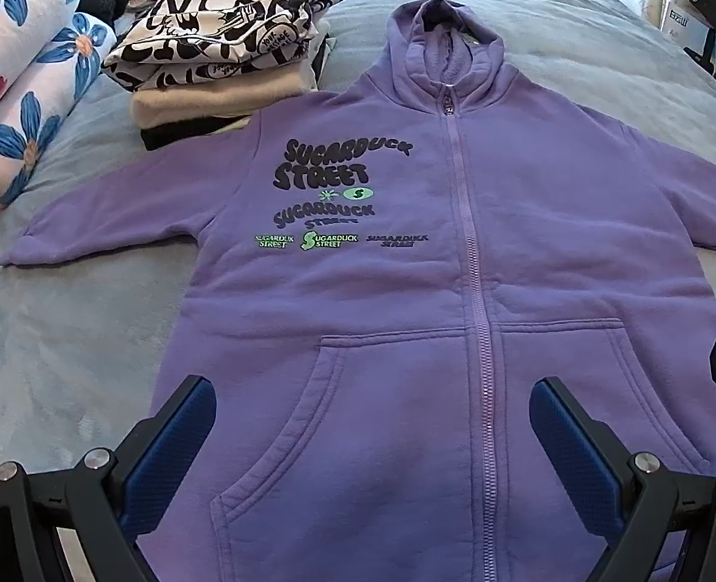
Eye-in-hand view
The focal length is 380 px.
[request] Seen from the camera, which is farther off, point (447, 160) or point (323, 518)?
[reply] Point (447, 160)
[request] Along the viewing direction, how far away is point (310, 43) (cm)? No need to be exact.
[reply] 46 cm
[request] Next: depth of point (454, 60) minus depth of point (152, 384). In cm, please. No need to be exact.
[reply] 18 cm
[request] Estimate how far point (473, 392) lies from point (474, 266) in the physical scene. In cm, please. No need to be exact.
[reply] 11 cm
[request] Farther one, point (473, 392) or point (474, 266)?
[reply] Point (474, 266)
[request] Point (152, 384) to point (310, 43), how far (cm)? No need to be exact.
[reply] 48 cm
